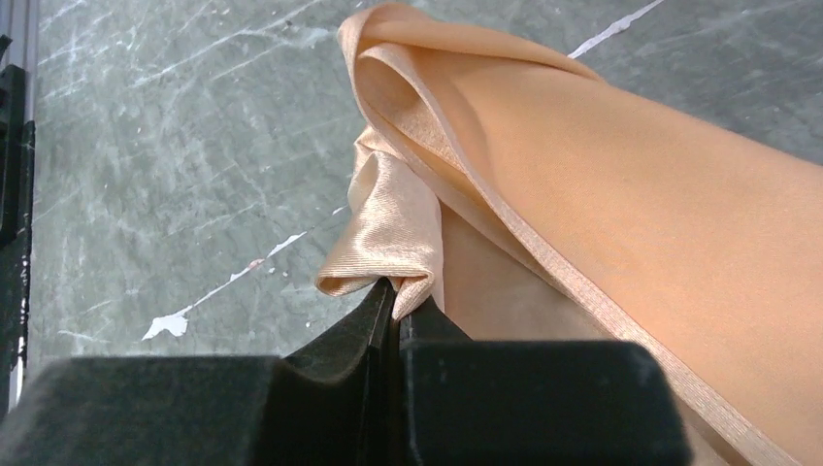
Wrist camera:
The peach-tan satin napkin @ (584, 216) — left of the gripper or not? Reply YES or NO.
NO.
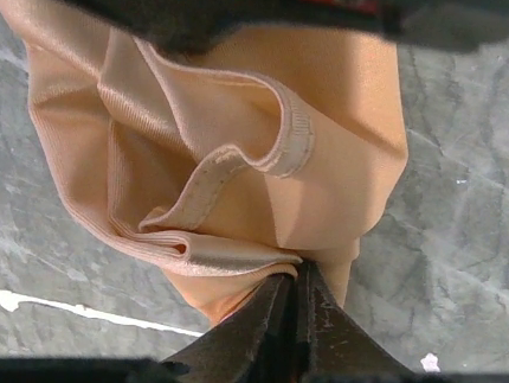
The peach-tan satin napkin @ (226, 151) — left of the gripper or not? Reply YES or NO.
YES.
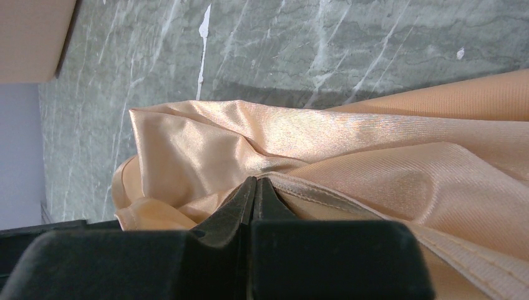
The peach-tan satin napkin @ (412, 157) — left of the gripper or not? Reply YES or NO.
NO.
